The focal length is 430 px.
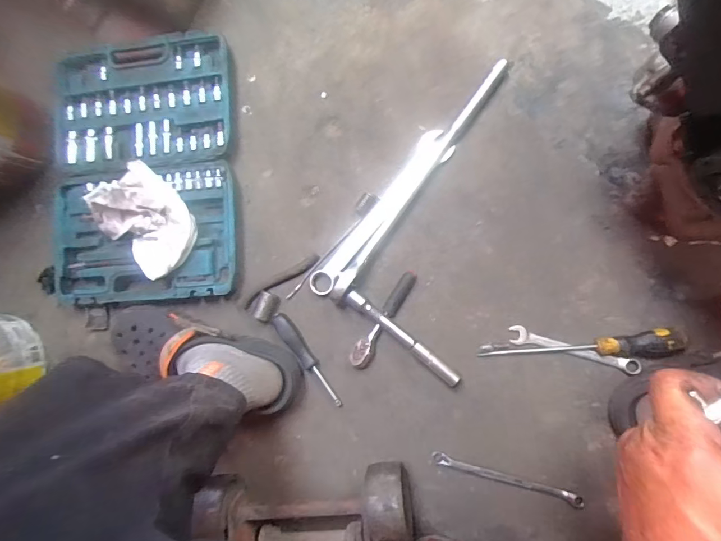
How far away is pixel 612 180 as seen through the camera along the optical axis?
1.898 ft

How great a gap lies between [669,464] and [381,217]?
1.501ft

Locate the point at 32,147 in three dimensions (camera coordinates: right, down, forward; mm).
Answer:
(-546, -205, 710)

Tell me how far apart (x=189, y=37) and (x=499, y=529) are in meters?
0.844

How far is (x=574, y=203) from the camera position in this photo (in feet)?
1.914

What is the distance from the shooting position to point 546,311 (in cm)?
58.1

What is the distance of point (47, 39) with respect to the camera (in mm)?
779

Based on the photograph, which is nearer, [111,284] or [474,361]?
[474,361]

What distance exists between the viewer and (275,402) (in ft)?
1.775

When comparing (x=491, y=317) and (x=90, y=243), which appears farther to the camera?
(x=90, y=243)

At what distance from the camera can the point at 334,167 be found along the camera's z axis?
0.639 metres

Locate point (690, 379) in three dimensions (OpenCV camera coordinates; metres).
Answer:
(0.184, 0.061, 0.237)

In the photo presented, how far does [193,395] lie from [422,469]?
32.3 centimetres

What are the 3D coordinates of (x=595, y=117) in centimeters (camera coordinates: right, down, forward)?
(32.8, -21.4, 59.5)

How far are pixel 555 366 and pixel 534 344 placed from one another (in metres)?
0.040

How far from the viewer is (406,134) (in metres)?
0.623

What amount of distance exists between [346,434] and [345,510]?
3.84 inches

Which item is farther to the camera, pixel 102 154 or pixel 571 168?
pixel 102 154

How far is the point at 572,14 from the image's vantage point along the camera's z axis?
0.599 meters

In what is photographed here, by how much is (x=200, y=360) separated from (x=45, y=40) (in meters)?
0.700

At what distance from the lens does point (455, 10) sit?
0.626m
